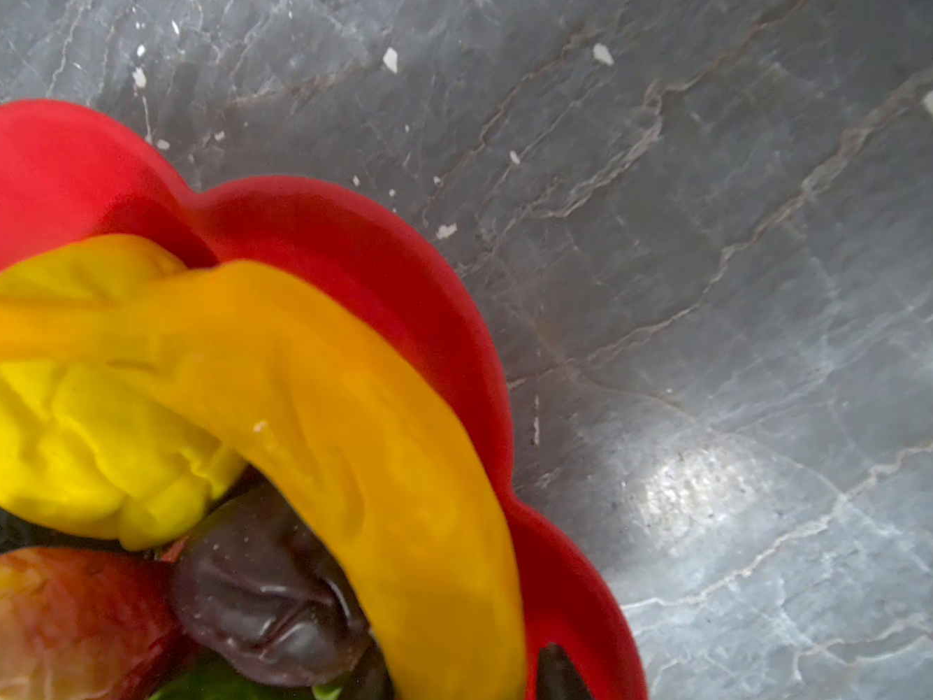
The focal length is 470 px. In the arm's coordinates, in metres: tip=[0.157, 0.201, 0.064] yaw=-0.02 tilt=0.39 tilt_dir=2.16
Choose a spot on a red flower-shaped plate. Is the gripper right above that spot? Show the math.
Red flower-shaped plate: pixel (40, 175)
Spot straight below the gripper: (503, 537)
Offset right in the image ≈ -0.107 m
Offset up in the image ≈ 0.097 m
Image right, in the arm's axes = (cos(yaw), sin(yaw)) = (cos(-0.02), sin(-0.02)) = (1.000, -0.020)
Image up, in the arm's axes = (-sin(yaw), cos(yaw)) = (0.020, 1.000)
Move = offset right × image right + offset up × image up = -0.107 × (1.000, -0.020) + 0.097 × (0.020, 1.000) = (-0.105, 0.099) m
Goal = tip + move = (0.157, 0.201) + (-0.105, 0.099) = (0.052, 0.300) m
Length of the move = √((-0.105)² + 0.099²) = 0.144 m
Lined up (within 0.02 m)? 0.144 ≥ 0.02, so no
